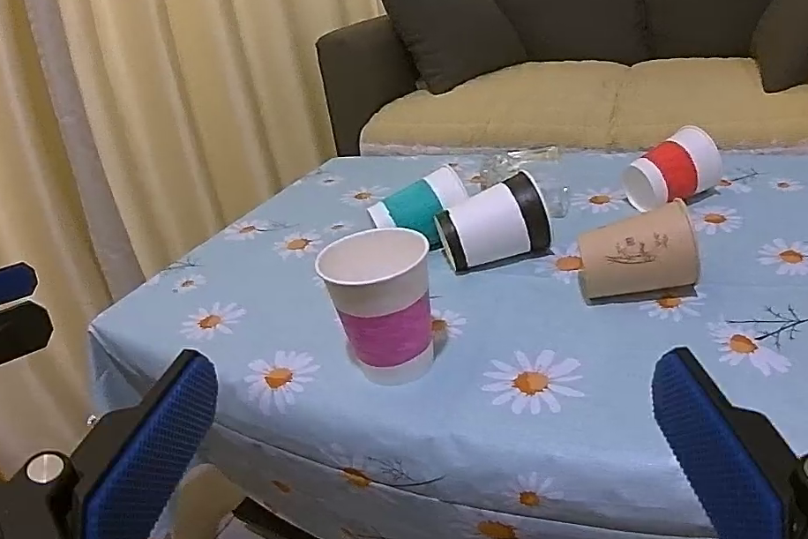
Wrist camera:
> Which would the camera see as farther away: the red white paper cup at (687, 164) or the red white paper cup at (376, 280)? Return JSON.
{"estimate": "red white paper cup at (687, 164)"}
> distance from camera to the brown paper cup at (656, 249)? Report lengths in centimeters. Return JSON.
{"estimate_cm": 36.9}
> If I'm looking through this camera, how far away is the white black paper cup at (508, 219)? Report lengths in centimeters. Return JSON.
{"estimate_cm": 46.3}
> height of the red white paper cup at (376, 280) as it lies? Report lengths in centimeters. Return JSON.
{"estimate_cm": 8.7}
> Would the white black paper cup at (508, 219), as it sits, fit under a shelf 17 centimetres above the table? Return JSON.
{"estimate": true}
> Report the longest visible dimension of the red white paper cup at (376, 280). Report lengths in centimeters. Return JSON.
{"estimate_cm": 10.6}
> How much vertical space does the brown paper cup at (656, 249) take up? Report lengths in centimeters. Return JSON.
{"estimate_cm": 6.5}
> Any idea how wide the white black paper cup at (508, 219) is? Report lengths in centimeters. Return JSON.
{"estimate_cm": 6.3}
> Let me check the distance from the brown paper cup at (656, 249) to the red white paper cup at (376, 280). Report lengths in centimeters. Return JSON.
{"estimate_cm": 20.4}
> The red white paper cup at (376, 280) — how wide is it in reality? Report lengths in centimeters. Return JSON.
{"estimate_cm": 6.0}
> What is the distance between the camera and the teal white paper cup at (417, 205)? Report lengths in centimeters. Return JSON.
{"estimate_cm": 51.3}
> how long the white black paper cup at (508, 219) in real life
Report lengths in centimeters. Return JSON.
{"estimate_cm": 9.7}
